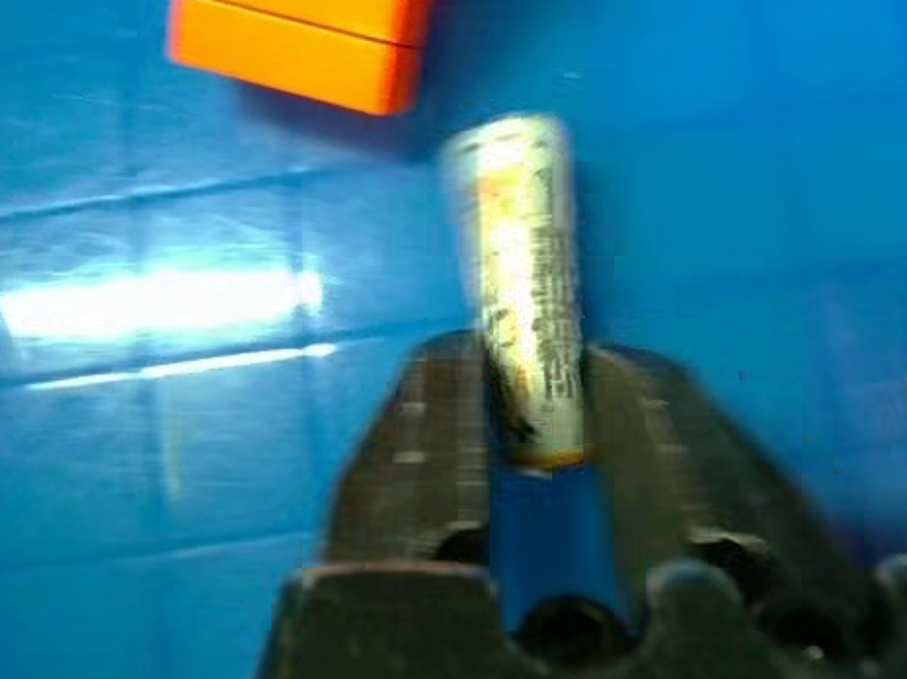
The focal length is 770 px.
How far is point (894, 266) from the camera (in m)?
0.113
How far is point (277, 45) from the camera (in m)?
0.098
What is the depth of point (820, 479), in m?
0.107
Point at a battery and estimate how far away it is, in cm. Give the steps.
Position in the image: (510, 168)
Edges: (499, 120), (567, 463)
Apparent size = √((567 − 499)² + (463 − 120)²) = 350 px
Actual size ≈ 4.9 cm
Distance = focal length × actual size ÷ apparent size = 770 × 4.9 ÷ 350 = 10.8 cm
